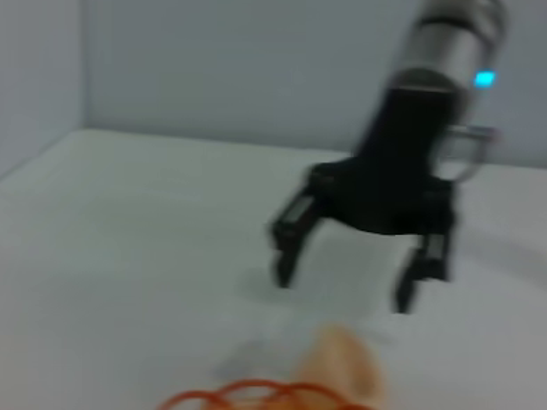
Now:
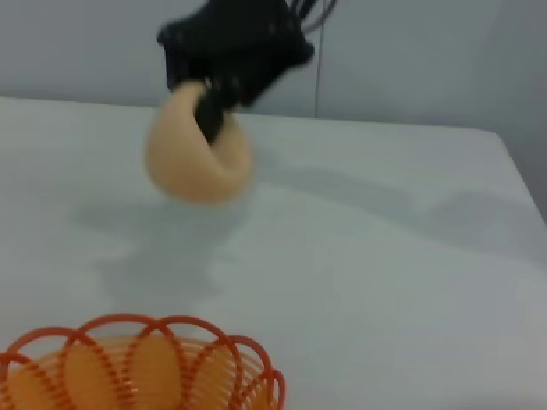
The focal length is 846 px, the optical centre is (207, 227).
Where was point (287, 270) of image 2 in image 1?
[395, 326]
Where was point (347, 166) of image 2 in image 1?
hidden
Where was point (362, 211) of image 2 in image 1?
[466, 265]
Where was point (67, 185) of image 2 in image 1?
[184, 227]
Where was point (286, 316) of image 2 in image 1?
[396, 375]
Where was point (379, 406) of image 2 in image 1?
out of view
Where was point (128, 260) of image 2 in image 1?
[246, 310]
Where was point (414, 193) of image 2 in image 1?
[517, 246]
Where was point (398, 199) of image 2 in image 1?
[502, 252]
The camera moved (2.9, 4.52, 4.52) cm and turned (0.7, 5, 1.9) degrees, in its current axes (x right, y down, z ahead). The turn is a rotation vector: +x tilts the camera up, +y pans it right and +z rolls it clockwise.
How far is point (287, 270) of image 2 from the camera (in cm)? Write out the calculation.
Same point in image 1: (395, 326)
Lens distortion: small
Without the rotation = (395, 326) rotated by (-0.7, -5, -1.9) degrees = (322, 330)
Shift in y = 330 - 270 = 60 px
Pixels from centre = 330 - 227 = 103 px
Depth = (focal length * move down - pixels from centre * move ahead) / shift = (846 * 4.52 - 103 * 4.52) / 60 = (3823.92 - 465.56) / 60 = 3358.36 / 60 = 56.0 cm
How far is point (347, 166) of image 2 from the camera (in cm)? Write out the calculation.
Same point in image 1: hidden, so can't triangulate
Depth by eye ≈ 76.8 cm
